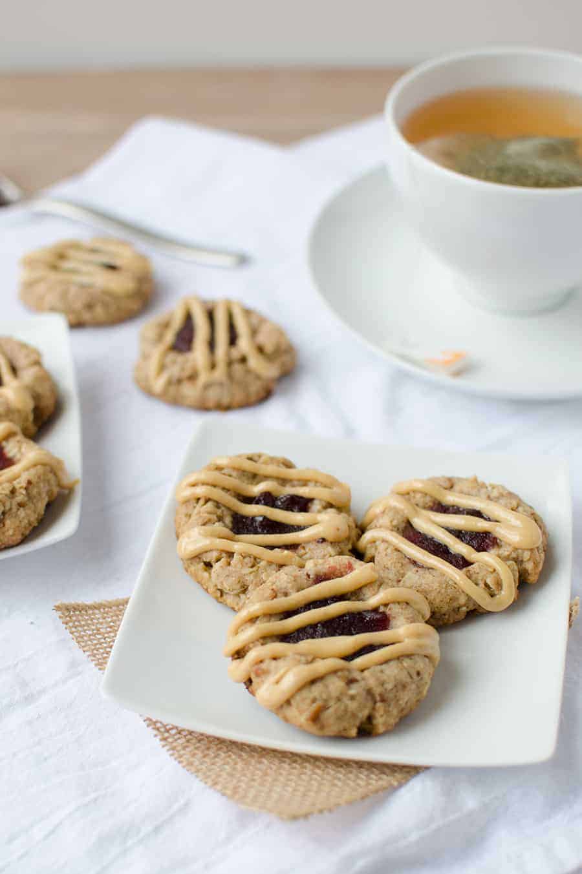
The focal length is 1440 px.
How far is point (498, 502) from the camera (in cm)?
47.8
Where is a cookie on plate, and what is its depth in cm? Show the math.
Pixel: (334, 648)
Opposite edges: (228, 631), (435, 666)
Size in pixels = sqrt((435 - 228)^2 + (666 - 631)^2) = 210 px
Real size: about 6.2 cm
Distance from the camera = focal length * real size / size in pixels = 1440 * 6.2 / 210 = 42.5 cm
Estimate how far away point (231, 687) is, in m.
0.436
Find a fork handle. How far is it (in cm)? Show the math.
Pixel: (139, 232)
Opposite edges: (29, 201), (244, 262)
Size in pixels = sqrt((244 - 29)^2 + (262 - 201)^2) = 223 px
Real size: about 10.6 cm
Distance from the camera = focal length * real size / size in pixels = 1440 * 10.6 / 223 = 68.4 cm
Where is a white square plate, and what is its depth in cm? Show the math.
Pixel: (470, 671)
Opposite edges: (123, 619), (564, 629)
Size in pixels = sqrt((564 - 123)^2 + (629 - 619)^2) = 441 px
Real size: about 13.6 cm
Distance from the camera = focal length * real size / size in pixels = 1440 * 13.6 / 441 = 44.4 cm
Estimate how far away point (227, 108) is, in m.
0.803
